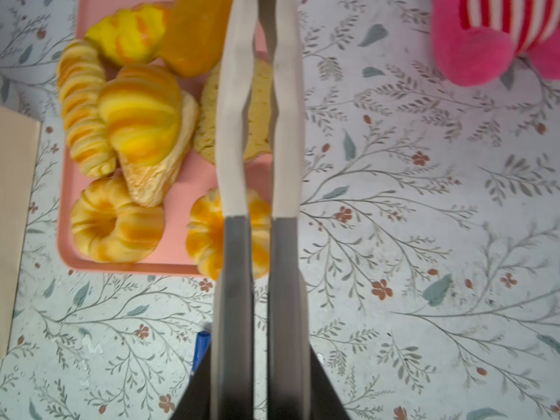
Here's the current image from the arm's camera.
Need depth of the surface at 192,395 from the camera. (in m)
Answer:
About 0.068 metres
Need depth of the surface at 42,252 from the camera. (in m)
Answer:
About 0.303 metres
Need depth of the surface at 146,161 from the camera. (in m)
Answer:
About 0.222 metres
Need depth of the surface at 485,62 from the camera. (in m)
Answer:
About 0.208 metres
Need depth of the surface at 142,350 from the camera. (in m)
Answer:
About 0.280 metres
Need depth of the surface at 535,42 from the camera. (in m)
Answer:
About 0.225 metres
